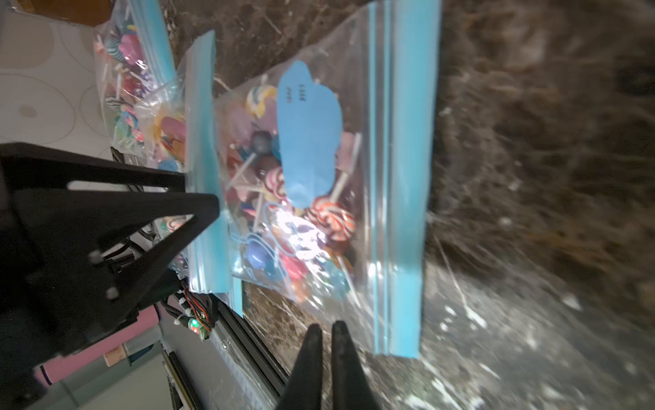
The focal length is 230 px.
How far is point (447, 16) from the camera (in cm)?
8.5
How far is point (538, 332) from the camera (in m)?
0.09
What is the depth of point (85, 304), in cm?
9.5
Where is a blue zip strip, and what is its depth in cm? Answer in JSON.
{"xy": [417, 14], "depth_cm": 8.0}
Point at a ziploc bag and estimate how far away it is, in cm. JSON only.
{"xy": [326, 125], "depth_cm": 9.8}
